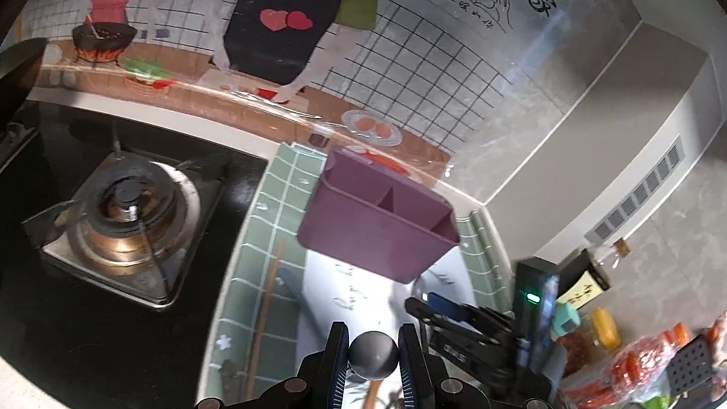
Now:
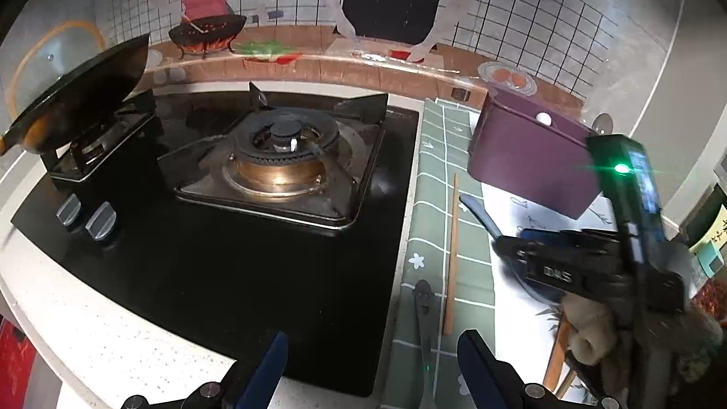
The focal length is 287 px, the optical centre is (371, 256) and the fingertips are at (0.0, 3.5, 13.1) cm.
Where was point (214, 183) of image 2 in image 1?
[68, 243]
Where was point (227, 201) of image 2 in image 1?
[76, 269]
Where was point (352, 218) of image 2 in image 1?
[171, 297]
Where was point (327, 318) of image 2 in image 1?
[151, 391]
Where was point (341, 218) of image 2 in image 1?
[162, 297]
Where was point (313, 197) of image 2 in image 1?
[143, 270]
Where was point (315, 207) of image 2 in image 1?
[143, 284]
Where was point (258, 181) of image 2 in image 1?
[101, 247]
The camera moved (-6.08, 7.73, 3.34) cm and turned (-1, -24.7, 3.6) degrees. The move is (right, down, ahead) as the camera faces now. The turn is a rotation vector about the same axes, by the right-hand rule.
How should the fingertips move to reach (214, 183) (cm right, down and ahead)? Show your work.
Match in image 1: (68, 243)
Lens distortion: too large to triangulate
Estimated depth ~ 26.2 cm
Right of the camera ~ -16.6 cm
Down from the camera ~ -7.7 cm
Offset = (right, down, depth) - fingertips = (-16.6, -7.7, 26.2) - (0.0, 3.5, 13.1) = (-16.6, -11.2, 13.1) cm
Between the fingers? no
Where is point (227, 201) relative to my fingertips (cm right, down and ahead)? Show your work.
Match in image 1: (76, 269)
Lens distortion: too large to triangulate
Estimated depth ~ 24.8 cm
Right of the camera ~ -13.9 cm
Down from the camera ~ -5.2 cm
Offset = (right, down, depth) - fingertips = (-13.9, -5.2, 24.8) - (0.0, 3.5, 13.1) = (-13.9, -8.7, 11.7) cm
Between the fingers? no
